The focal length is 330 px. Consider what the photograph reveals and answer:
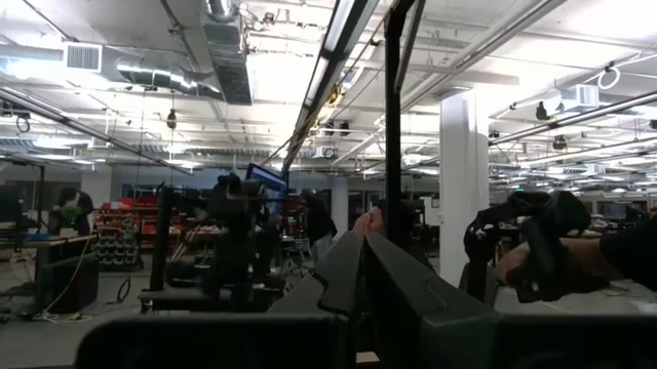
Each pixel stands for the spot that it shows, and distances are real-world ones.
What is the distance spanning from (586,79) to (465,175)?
1717 millimetres

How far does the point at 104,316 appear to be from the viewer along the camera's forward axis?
3552 mm

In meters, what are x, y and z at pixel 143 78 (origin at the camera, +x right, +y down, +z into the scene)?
(-1.949, -1.130, 3.416)

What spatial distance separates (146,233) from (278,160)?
228.8 cm

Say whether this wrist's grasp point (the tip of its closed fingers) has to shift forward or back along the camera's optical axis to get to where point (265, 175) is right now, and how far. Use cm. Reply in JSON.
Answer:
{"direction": "forward", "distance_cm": 137.4}

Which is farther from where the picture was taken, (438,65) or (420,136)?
(420,136)

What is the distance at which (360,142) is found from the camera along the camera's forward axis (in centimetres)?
533.1

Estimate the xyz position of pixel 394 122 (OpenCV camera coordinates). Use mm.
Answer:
(175, -181, 926)

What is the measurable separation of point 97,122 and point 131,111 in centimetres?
59.5

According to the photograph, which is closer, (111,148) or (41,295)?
(41,295)

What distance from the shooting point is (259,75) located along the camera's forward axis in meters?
3.774

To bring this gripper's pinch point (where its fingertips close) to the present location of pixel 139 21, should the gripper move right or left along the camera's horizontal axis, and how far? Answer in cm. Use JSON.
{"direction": "left", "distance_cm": 176.3}

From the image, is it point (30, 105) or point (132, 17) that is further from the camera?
point (30, 105)

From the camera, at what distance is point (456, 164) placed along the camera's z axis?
3.773 metres

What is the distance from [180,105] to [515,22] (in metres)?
4.182

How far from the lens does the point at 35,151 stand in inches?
187.50

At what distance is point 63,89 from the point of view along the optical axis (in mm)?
4107

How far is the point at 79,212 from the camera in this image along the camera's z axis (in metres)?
4.317

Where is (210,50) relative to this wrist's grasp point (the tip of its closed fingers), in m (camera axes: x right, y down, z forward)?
(-1.081, -1.234, 2.829)

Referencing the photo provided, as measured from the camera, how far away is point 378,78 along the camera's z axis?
381.5cm

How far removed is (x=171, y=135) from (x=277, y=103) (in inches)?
76.43

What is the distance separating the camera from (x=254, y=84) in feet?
13.111

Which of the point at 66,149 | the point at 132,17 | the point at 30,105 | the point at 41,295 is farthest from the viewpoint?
the point at 66,149

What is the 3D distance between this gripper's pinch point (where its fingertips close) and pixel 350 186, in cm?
522.4

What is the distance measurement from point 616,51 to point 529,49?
2.743ft

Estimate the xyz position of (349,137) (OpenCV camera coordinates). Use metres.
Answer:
(0.286, -0.797, 5.350)

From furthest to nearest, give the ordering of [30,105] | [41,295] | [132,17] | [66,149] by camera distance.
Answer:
1. [66,149]
2. [30,105]
3. [41,295]
4. [132,17]
